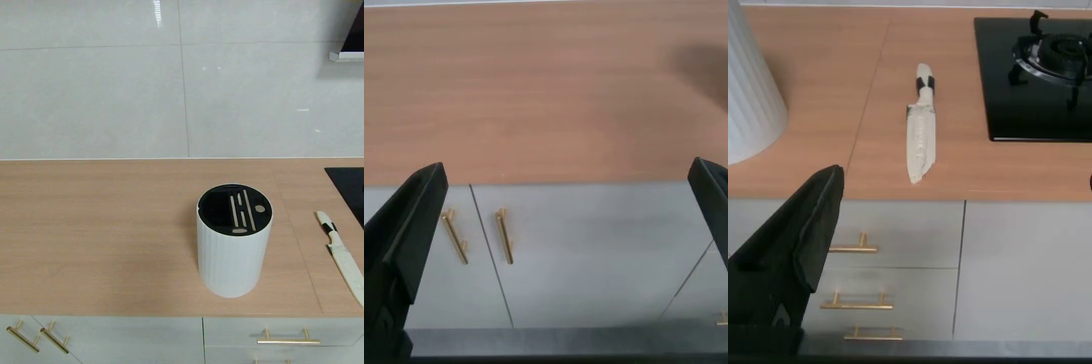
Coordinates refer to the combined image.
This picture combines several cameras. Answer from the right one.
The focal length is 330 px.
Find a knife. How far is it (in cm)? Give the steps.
Position in the image: (922, 127)
Opposite edges: (907, 123), (935, 123)
Size in the image = 935 − 907 = 28 px
Actual size ≈ 4.3 cm
Distance = focal length × actual size / size in the image = 330 × 4.3 / 28 = 50.7 cm
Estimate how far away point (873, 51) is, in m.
0.660
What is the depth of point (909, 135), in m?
0.482
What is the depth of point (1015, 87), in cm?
58.7
